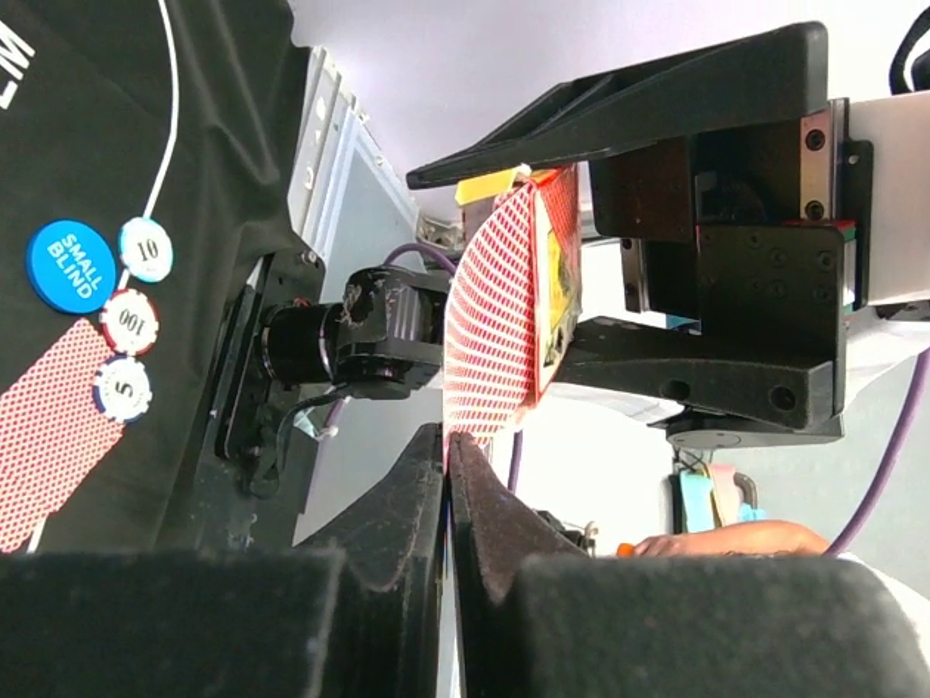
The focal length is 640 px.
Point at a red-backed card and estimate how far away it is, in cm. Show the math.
Pixel: (8, 468)
Edge pixels: (2, 394), (83, 477)
Span in the image = √((83 − 2)² + (477 − 394)²) = 116 px
Actual span ≈ 6.1 cm
Distance = focal length × actual span ÷ span in the image = 640 × 6.1 ÷ 116 = 33.7 cm
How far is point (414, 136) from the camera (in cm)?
69.3
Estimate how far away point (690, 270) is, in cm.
23.4
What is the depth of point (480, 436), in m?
0.15
